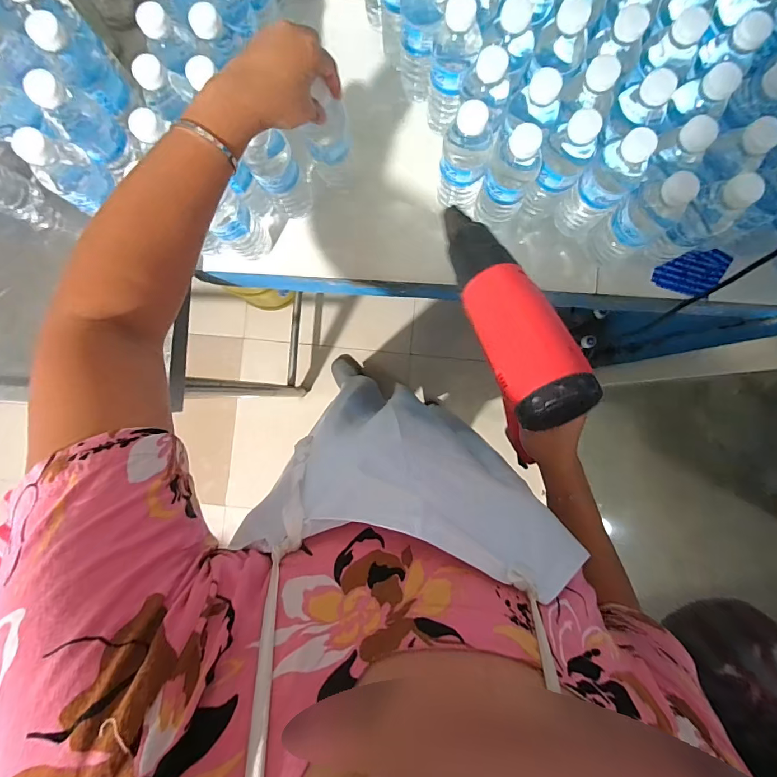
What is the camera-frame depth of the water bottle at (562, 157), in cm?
48.4
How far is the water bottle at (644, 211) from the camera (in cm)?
47.8
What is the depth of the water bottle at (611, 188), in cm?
48.1
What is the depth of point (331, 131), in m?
0.470
